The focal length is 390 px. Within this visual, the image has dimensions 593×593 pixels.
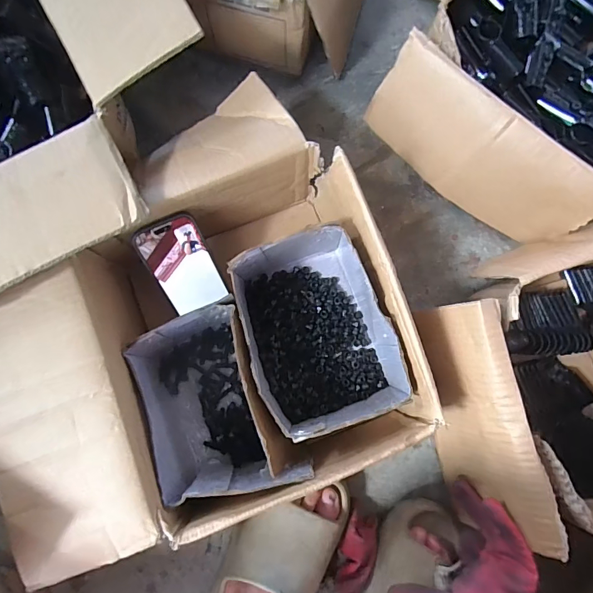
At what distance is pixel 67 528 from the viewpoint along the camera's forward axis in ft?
1.19

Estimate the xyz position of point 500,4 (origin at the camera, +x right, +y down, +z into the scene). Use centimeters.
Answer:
(26.0, -37.2, 49.6)

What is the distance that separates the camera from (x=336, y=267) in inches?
20.47

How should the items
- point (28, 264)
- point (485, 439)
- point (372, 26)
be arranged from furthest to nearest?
point (372, 26) > point (485, 439) > point (28, 264)

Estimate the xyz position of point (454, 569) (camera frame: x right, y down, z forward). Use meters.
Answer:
(0.173, 0.298, 0.426)

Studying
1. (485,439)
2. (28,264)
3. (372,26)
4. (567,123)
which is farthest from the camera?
(372,26)

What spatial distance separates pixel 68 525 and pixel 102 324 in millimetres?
188

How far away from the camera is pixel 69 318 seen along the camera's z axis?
38.0cm

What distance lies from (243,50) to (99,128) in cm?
25.0

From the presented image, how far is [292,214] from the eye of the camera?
539mm

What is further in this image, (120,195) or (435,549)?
(435,549)

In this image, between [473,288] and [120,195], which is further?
[473,288]

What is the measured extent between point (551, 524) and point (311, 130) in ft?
1.78

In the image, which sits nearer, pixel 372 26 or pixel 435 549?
pixel 435 549

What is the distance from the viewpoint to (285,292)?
499mm

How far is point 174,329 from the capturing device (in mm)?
432

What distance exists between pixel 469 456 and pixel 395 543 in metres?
0.13

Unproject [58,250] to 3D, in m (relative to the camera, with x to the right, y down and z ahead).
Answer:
(-0.220, -0.043, 0.361)

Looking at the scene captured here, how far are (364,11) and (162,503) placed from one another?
0.70 meters

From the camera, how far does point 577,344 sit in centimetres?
48.8

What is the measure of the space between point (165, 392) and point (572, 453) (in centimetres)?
50.8

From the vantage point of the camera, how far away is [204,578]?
48.2cm

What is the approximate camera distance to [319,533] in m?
0.44
